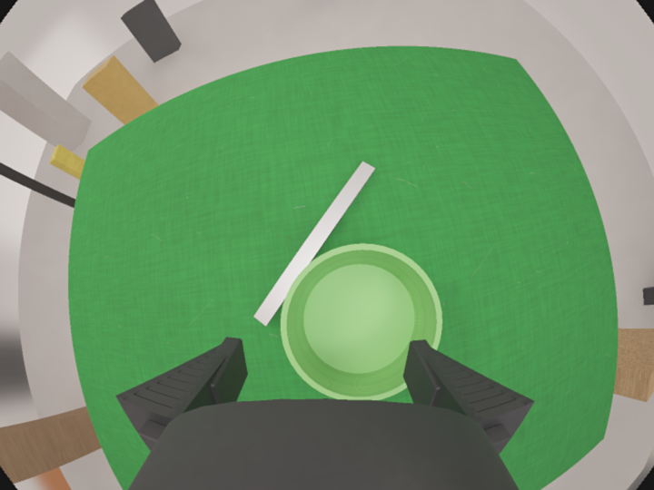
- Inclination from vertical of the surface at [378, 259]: 7°
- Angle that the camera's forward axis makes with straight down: 12°
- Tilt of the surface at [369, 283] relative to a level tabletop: 0°
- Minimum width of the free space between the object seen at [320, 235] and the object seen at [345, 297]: 1.1 centimetres
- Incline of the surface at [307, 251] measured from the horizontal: 0°
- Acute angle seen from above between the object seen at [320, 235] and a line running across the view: 56°
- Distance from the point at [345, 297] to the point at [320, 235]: 5.8 centimetres
